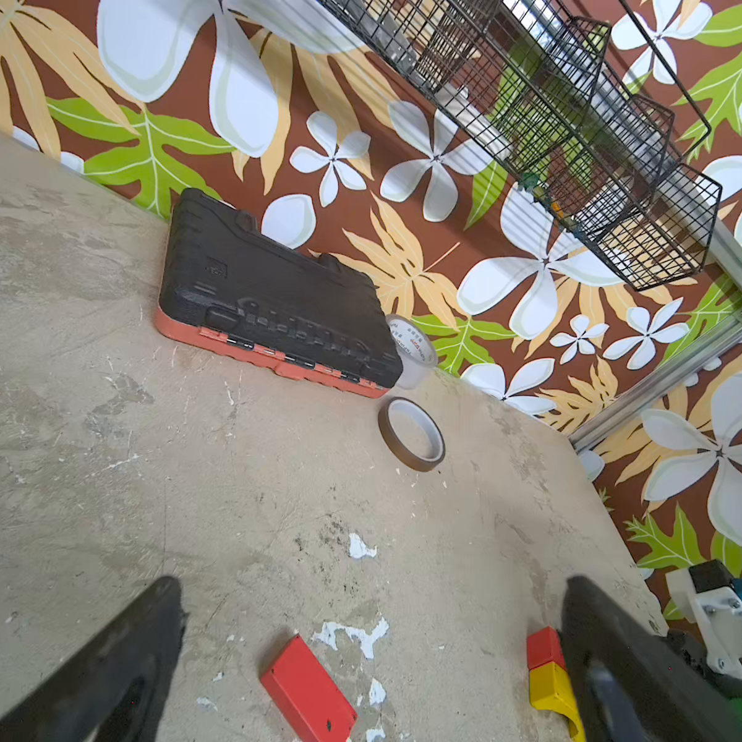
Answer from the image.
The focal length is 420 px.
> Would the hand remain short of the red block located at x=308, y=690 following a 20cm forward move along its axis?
nope
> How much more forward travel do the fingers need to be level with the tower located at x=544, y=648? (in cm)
17.5cm
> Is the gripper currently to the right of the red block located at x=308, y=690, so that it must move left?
yep
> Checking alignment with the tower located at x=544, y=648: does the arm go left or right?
right
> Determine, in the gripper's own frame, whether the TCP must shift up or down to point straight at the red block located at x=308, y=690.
down
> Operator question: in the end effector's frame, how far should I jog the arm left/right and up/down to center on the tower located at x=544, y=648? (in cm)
16.4cm right, then 30.8cm down
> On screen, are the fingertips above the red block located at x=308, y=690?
yep
